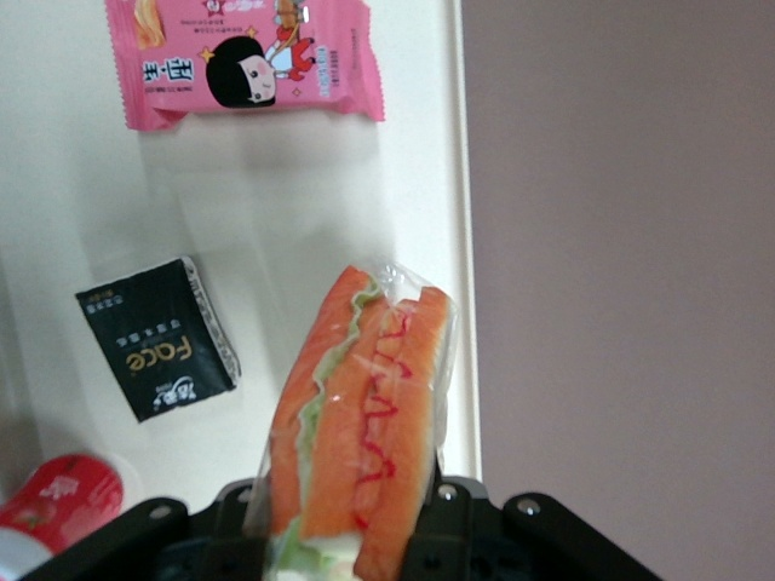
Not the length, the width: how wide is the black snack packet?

About 5.4 cm, judging by the image.

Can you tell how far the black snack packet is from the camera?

It's about 22.7 cm away.

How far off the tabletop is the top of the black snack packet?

It reaches 2.8 cm.

